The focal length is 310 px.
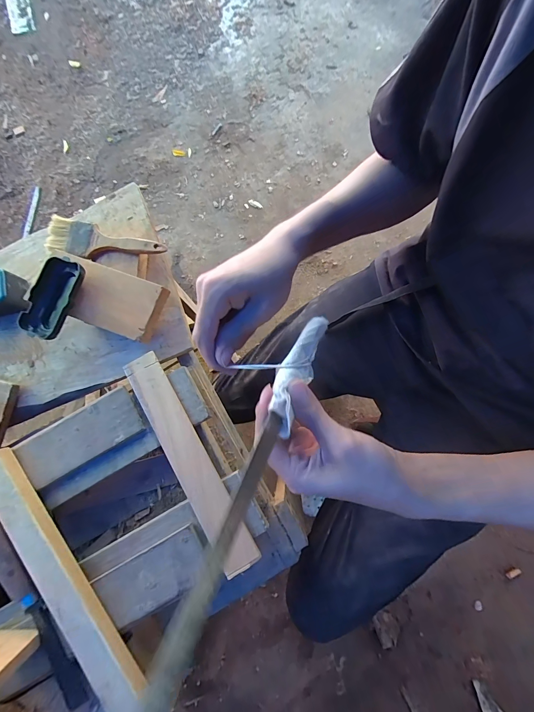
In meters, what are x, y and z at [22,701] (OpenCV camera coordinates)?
(-0.286, 0.404, 0.362)

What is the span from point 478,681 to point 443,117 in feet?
4.600

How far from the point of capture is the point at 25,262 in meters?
0.506

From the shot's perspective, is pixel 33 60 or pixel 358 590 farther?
pixel 33 60

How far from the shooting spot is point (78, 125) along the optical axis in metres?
1.270

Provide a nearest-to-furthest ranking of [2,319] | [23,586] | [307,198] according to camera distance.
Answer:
[23,586] < [2,319] < [307,198]

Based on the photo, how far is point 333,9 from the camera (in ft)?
4.347

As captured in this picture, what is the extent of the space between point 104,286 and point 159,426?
0.209 m

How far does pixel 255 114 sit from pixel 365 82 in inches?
18.60

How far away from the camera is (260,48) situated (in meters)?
1.334

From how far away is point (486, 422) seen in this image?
0.373 meters

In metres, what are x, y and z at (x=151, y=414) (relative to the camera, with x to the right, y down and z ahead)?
(-0.154, 0.079, 0.413)

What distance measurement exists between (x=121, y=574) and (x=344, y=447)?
33.3cm

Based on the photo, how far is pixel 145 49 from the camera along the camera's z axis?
4.348 ft

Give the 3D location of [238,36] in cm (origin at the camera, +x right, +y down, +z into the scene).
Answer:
(-12.2, -137.0, 132.8)

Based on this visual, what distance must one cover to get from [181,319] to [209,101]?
129.7 cm

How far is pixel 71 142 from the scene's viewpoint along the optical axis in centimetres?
126.1

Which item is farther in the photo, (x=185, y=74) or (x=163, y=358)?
(x=185, y=74)

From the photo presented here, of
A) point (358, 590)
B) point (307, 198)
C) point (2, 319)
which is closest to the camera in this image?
point (358, 590)

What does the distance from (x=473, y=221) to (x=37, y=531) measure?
0.579 meters

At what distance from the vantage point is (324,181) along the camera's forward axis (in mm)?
1236

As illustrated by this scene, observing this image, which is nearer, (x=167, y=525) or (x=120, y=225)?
(x=167, y=525)

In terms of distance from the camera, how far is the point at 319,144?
1246mm
